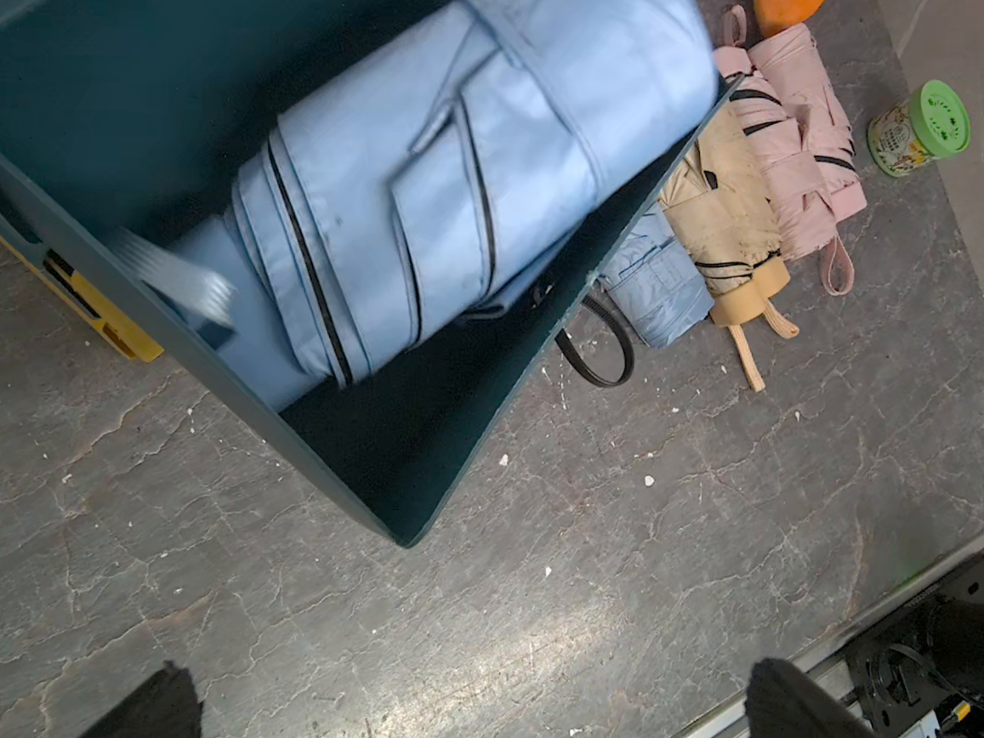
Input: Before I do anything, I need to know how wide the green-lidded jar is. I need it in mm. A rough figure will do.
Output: 59
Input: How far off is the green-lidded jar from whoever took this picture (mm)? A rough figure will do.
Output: 519
